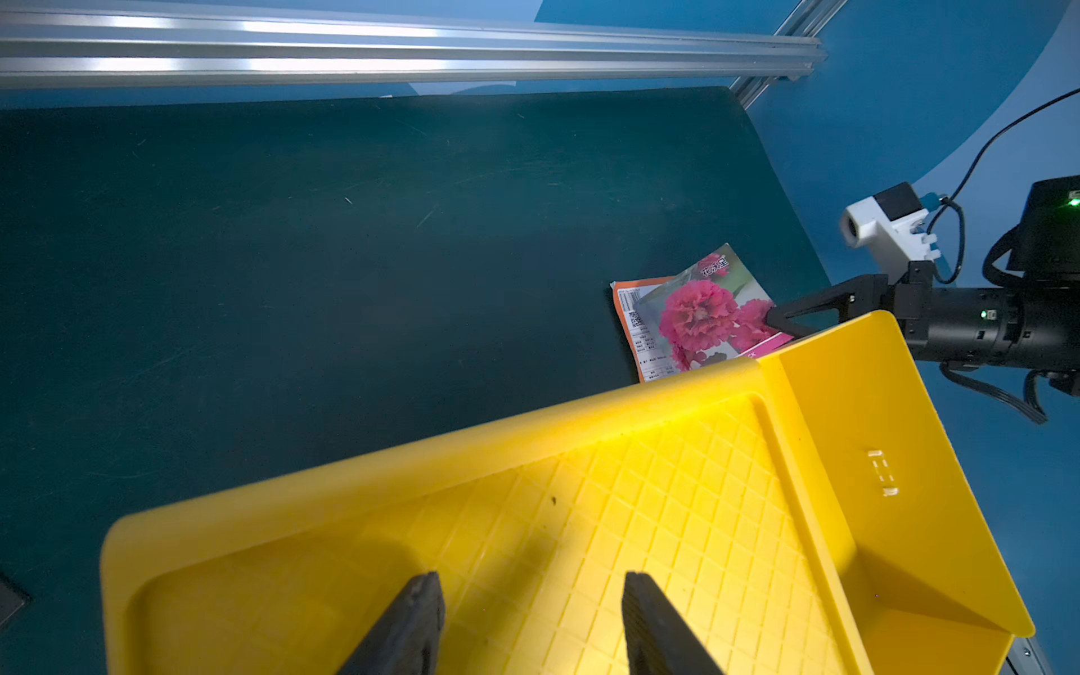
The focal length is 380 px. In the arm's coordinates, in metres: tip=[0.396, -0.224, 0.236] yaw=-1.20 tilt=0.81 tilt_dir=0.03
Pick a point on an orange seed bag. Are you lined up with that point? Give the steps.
Orange seed bag: pixel (627, 293)
Spot straight below the gripper: (517, 559)
Gap right in the image ~ 0.187 m
Gap up in the image ~ 0.196 m
Image right, in the arm's axes = (cos(yaw), sin(yaw)) = (cos(-1.20), sin(-1.20)) = (0.362, -0.932)
Image up, in the arm's axes = (-sin(yaw), cos(yaw)) = (0.932, 0.362)
Move = gap right * image right + gap up * image up = 0.187 * (0.362, -0.932) + 0.196 * (0.932, 0.362) = (0.250, -0.103) m
Goal = tip + move = (0.396, -0.224) + (0.250, -0.103) = (0.646, -0.327) m
Length of the move = sqrt(0.250**2 + (-0.103)**2) = 0.270 m
Lined up (within 0.02 m)? 0.270 >= 0.02, so no
